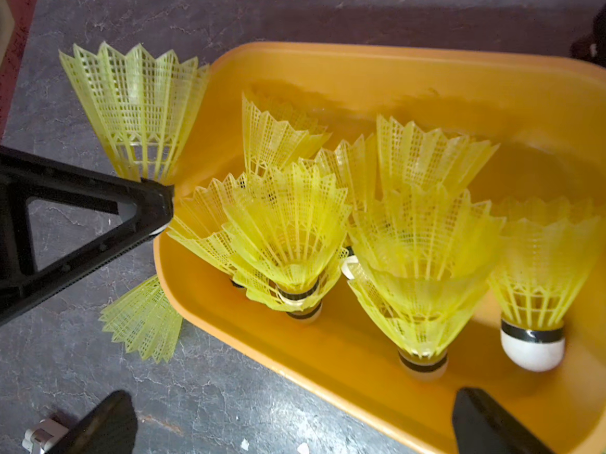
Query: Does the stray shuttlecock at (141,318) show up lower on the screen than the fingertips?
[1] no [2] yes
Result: 1
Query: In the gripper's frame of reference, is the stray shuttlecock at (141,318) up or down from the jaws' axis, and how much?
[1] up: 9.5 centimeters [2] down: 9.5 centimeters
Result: 2
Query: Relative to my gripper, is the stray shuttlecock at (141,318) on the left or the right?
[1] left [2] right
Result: 1
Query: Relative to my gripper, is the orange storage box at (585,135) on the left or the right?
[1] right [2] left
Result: 1
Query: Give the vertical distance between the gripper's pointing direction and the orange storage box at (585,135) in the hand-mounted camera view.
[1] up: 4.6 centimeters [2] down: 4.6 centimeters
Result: 1
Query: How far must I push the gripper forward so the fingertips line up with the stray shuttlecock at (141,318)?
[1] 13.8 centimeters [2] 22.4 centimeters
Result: 1
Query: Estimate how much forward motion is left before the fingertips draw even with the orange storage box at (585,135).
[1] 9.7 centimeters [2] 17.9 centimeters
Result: 1
